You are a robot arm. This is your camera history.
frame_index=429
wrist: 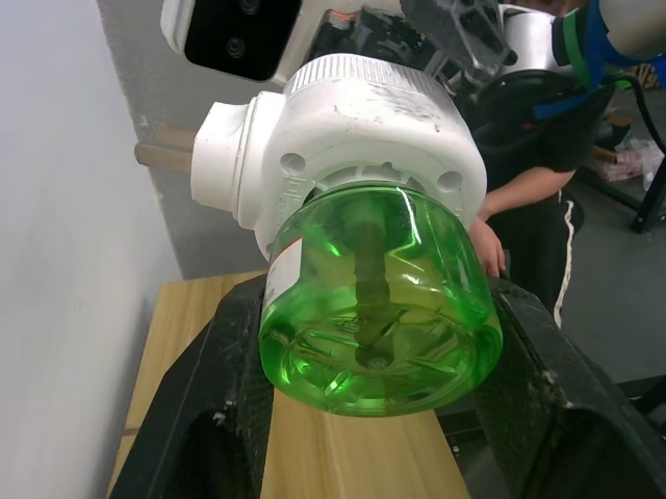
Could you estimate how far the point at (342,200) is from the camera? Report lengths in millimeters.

75

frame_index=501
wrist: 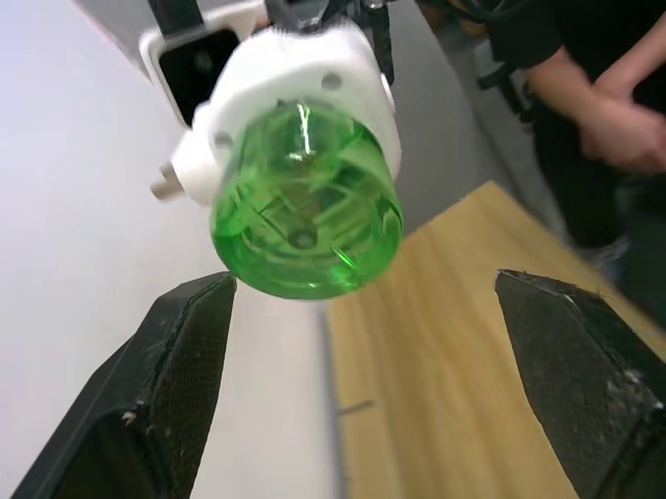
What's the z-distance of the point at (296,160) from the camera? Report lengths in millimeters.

89

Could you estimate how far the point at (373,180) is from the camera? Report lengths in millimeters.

93

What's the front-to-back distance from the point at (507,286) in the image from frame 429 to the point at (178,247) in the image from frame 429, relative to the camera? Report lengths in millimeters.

591

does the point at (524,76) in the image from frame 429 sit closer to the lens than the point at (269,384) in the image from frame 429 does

no

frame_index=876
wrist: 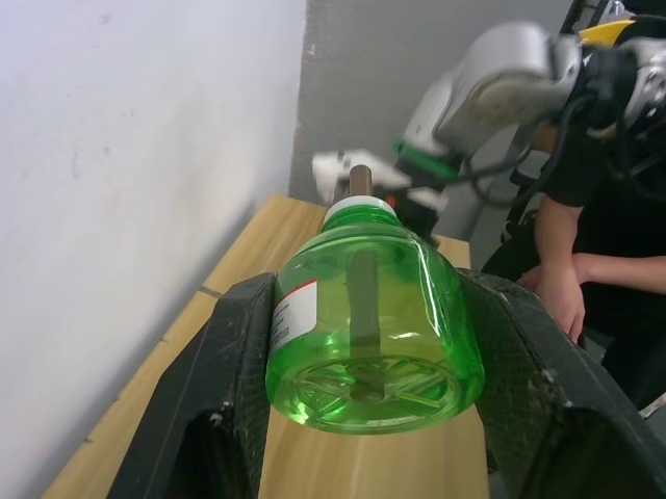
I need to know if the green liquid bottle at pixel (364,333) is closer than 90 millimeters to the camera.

yes

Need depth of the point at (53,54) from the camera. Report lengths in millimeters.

203

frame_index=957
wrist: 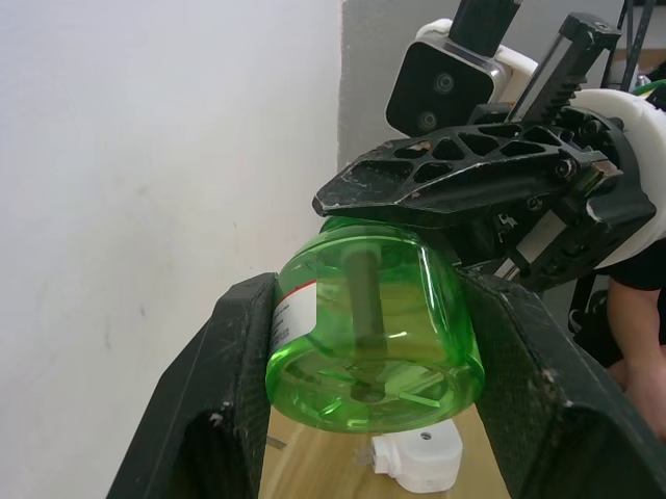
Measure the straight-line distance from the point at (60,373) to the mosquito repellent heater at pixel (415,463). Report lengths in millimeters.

248

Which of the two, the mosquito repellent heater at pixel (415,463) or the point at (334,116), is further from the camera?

point at (334,116)

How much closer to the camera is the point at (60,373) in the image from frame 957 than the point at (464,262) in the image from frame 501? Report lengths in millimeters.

270

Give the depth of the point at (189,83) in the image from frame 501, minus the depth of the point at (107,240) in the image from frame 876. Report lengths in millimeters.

-81

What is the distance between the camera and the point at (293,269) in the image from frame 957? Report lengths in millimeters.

86

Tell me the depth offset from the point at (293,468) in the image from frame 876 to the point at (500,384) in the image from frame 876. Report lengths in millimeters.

-207

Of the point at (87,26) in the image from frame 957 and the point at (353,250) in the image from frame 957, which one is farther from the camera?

point at (87,26) in the image from frame 957

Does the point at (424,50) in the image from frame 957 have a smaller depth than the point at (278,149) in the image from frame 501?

no

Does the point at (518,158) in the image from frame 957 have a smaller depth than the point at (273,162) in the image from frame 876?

yes

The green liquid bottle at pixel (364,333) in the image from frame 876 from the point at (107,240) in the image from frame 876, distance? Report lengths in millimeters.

256

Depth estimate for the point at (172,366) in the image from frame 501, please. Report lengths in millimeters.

65

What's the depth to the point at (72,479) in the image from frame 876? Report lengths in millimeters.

258

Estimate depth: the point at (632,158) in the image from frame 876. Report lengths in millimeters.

283

